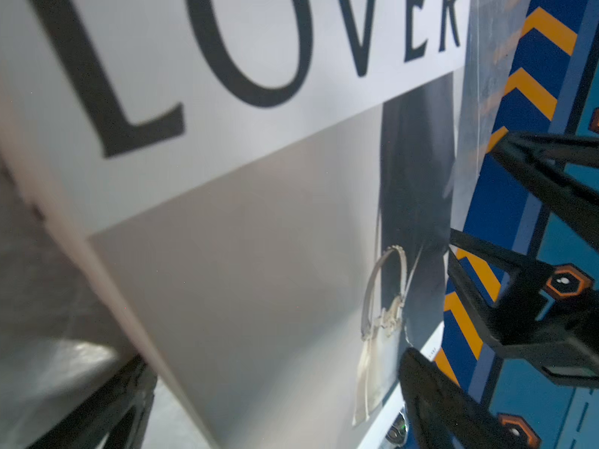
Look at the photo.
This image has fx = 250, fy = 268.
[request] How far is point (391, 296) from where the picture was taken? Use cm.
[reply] 13.8 cm
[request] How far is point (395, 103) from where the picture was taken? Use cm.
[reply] 10.0 cm
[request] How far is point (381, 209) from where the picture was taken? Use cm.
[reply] 11.0 cm
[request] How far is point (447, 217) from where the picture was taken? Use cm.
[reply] 16.7 cm
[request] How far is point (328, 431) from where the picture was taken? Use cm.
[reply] 12.4 cm
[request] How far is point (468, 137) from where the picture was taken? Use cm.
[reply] 29.8 cm
